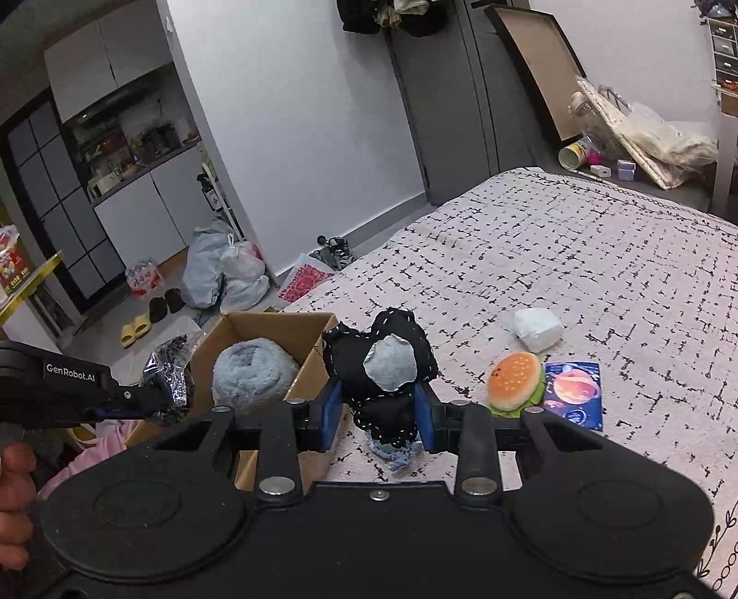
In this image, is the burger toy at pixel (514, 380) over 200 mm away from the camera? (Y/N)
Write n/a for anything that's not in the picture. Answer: Y
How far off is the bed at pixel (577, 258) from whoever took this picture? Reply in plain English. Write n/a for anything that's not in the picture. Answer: The camera sees the bed at pixel (577, 258) at a depth of 409 mm.
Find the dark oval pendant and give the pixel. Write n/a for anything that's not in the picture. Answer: n/a
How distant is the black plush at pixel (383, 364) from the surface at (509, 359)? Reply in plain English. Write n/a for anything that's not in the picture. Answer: Taking depth into account, the surface at (509, 359) and the black plush at pixel (383, 364) are 197 mm apart.
